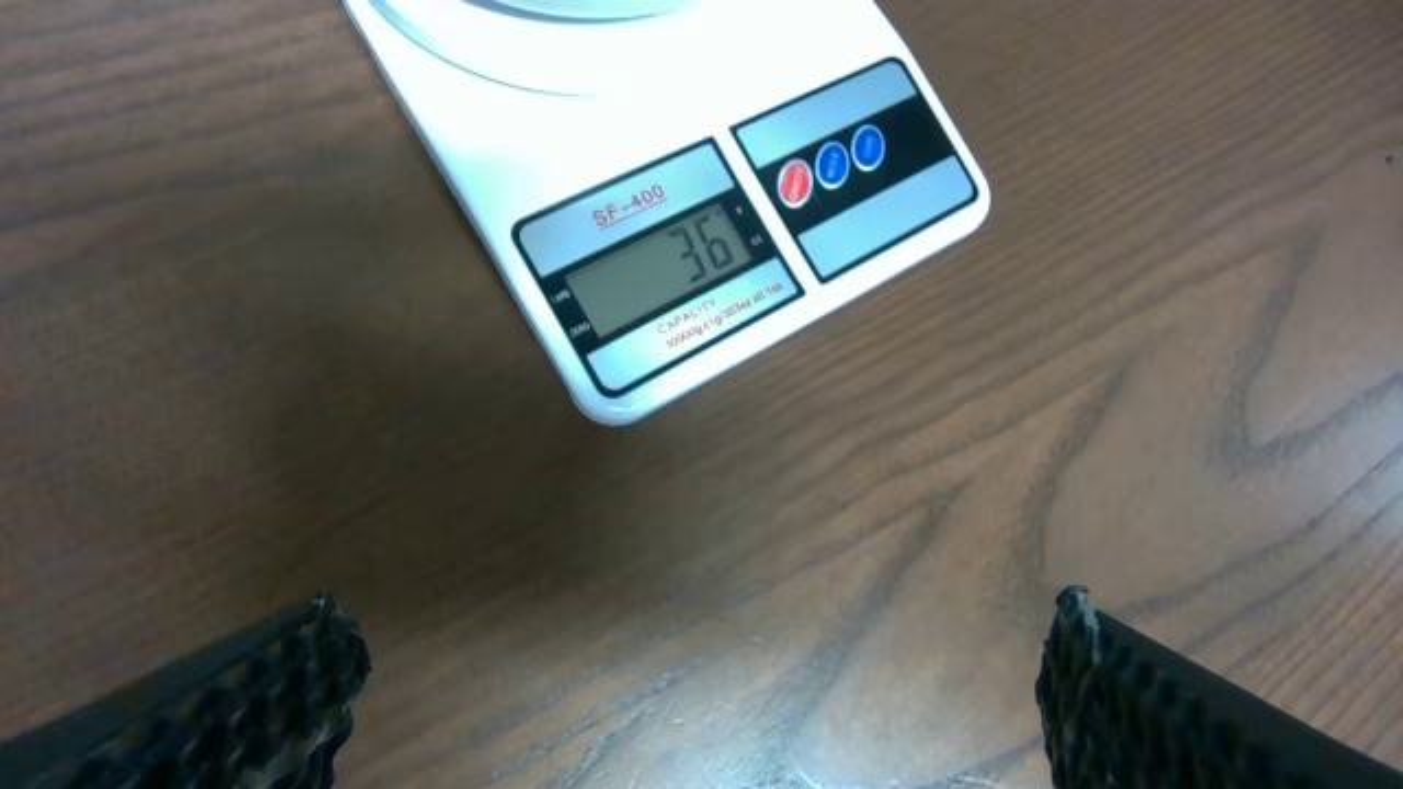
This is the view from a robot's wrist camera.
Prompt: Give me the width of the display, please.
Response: 19 millimetres

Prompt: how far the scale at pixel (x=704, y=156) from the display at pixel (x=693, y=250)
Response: 30 millimetres

